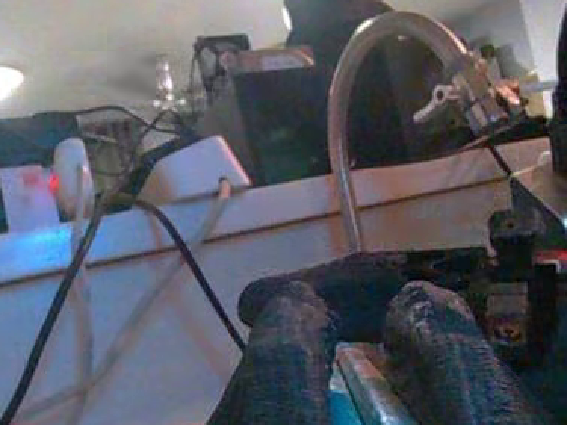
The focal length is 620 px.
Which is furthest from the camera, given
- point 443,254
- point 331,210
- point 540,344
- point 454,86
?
point 331,210

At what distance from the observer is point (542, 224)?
0.18m

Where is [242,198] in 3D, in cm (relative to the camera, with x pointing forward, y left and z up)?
(55.2, 3.6, 1.1)

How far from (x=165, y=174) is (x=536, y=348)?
1.387 feet

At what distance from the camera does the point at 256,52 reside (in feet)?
2.35

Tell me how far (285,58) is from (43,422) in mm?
460

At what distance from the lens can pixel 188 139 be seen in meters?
0.54

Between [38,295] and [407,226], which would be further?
[407,226]

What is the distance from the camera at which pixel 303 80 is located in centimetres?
70.1

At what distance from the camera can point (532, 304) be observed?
5.14 inches

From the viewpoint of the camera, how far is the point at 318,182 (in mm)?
587

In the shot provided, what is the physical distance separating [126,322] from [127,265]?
0.157 feet

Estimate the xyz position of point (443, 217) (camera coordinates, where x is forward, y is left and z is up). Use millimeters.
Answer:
(650, -173, -6)

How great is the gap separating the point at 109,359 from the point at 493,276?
1.356ft

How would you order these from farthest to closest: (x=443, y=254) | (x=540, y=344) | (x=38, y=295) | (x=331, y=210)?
(x=331, y=210) → (x=38, y=295) → (x=443, y=254) → (x=540, y=344)

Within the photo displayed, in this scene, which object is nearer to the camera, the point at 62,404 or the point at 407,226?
the point at 62,404

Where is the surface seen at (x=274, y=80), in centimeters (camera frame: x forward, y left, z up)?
(69.3, 0.9, 14.4)

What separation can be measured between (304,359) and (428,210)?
588 millimetres

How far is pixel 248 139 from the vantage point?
2.197ft

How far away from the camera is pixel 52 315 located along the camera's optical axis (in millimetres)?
426

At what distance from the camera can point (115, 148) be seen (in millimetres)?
552

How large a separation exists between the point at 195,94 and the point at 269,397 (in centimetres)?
75.1

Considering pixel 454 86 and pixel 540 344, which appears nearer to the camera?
pixel 540 344
